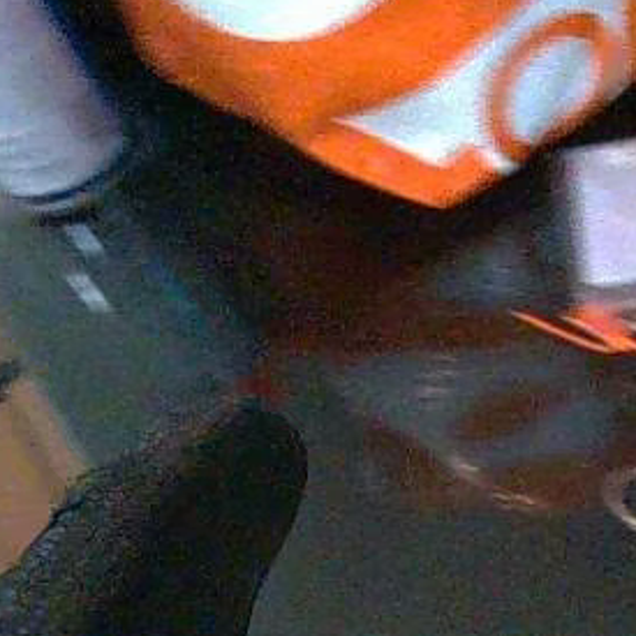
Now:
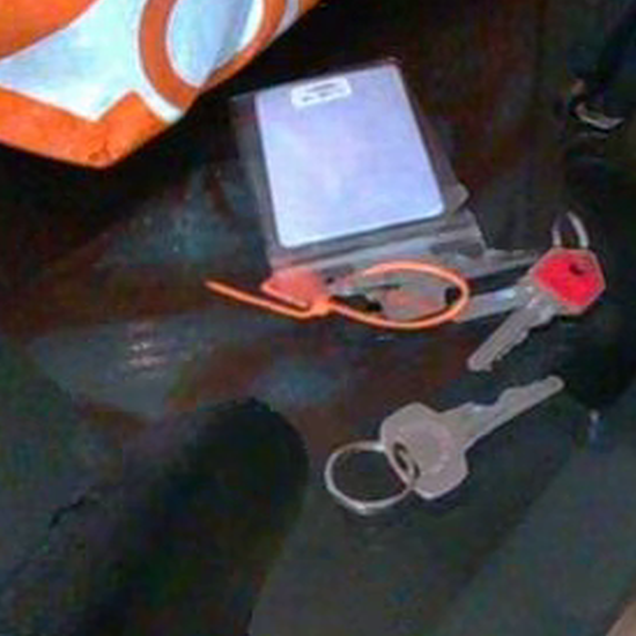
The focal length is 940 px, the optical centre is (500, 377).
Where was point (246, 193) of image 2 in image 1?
[560, 239]
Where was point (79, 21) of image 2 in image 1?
[441, 82]
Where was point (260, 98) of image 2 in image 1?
[583, 158]
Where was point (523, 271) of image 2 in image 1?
out of view
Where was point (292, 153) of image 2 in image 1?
[607, 205]
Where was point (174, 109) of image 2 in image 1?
[508, 162]
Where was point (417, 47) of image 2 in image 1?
out of view
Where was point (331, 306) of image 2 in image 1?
[630, 343]
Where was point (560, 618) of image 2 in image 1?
out of view
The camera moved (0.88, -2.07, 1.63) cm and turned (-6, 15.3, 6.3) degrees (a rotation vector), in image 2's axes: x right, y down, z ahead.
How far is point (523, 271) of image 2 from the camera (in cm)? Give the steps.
In image 1: out of view, so can't triangulate
Depth ≈ 28.9 cm
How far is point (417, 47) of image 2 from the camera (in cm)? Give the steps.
In image 1: out of view, so can't triangulate
Depth ≈ 33.9 cm
